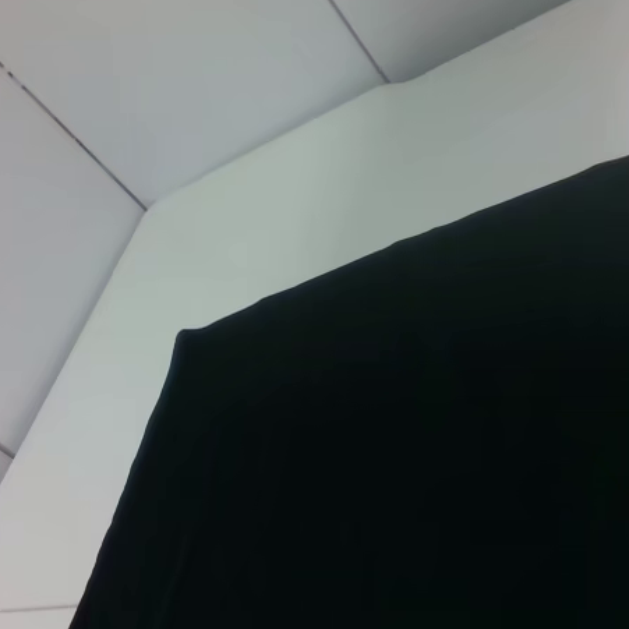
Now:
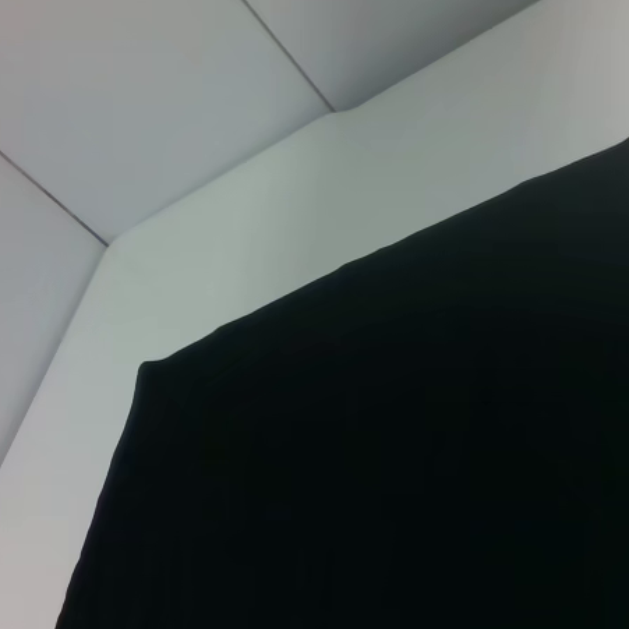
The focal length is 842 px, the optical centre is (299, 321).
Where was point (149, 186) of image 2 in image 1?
[192, 150]
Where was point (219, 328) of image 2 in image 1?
[262, 300]
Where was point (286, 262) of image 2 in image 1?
[334, 236]
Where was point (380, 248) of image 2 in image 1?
[435, 227]
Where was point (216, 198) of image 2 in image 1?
[261, 167]
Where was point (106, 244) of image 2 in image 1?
[145, 208]
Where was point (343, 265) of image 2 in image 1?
[396, 243]
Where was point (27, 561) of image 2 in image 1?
[56, 523]
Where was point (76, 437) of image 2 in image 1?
[109, 401]
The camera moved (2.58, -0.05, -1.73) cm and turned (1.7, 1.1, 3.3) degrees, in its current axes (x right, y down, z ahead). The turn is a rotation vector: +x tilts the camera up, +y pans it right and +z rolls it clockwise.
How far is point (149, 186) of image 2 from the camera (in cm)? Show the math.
Match in image 1: (192, 150)
Lens distortion: small
Corrected for the turn = (192, 150) rotated by (-1.7, -1.1, -3.3) degrees = (167, 182)
Shift in x = 167 − 149 = 18 px
Pixels from centre = 167 − 299 = -132 px
Depth = (focal length × move right − pixels from centre × move ahead) / shift = (842 × 2.58 − (-132) × (-1.73)) / 18 = (2172.36 − 228.36) / 18 = 1944 / 18 = 108.0 cm
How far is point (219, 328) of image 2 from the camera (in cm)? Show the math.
Match in image 1: (262, 300)
Lens distortion: small
Corrected for the turn = (262, 300) rotated by (-1.7, -1.1, -3.3) degrees = (245, 328)
Shift in x = 245 − 219 = 26 px
Pixels from centre = 245 − 299 = -54 px
Depth = (focal length × move right − pixels from centre × move ahead) / shift = (842 × 2.58 − (-54) × (-1.73)) / 26 = (2172.36 − 93.42) / 26 = 2078.94 / 26 = 80.0 cm
